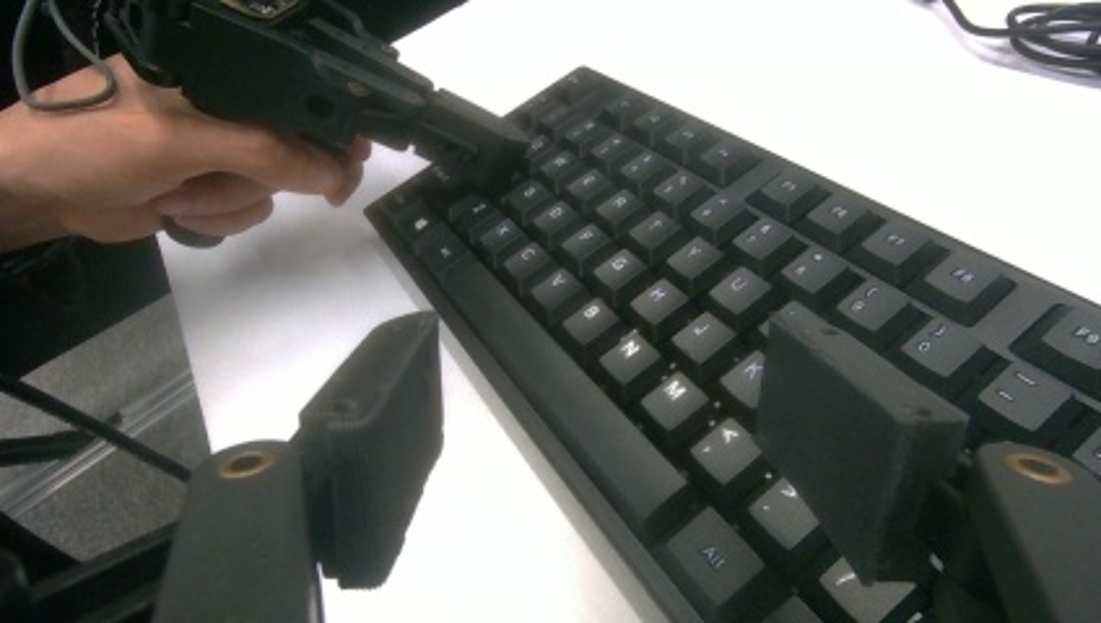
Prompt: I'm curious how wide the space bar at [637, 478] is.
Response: 1.6 cm

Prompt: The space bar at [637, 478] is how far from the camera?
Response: 13.8 cm

